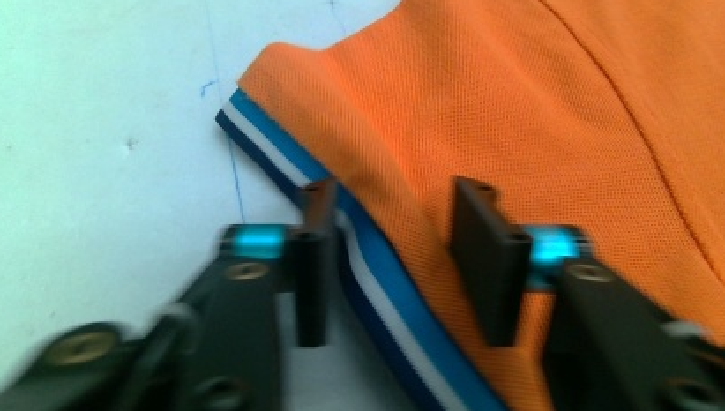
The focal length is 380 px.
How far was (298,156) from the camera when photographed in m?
0.109

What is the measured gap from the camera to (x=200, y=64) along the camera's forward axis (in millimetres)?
147

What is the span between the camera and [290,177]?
0.360 feet

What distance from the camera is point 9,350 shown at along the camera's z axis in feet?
0.319

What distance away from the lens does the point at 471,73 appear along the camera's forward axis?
0.138m

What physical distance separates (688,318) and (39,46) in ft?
0.766

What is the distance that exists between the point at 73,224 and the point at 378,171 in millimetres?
93

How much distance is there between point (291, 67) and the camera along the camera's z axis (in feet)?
0.404

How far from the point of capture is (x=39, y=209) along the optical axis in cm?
11.7

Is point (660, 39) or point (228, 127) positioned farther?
point (660, 39)

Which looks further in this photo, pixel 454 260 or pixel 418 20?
pixel 418 20

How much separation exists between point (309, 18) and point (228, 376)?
0.496ft

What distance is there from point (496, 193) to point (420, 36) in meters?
0.088

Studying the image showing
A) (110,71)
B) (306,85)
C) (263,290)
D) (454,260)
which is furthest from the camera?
(110,71)

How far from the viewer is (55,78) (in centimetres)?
14.3

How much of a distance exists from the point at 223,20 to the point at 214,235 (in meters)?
0.099

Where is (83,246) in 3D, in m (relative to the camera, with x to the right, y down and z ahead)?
(-0.082, 0.012, 0.111)

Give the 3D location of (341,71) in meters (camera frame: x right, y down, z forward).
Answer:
(-0.008, -0.050, 0.143)

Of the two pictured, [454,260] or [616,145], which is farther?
[616,145]

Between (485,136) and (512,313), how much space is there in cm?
6.9

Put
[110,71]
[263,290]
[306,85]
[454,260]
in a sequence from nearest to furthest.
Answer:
[263,290] < [454,260] < [306,85] < [110,71]

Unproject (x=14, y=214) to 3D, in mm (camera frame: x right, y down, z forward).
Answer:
(-106, 3, 116)

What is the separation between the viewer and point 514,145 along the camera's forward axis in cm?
12.7
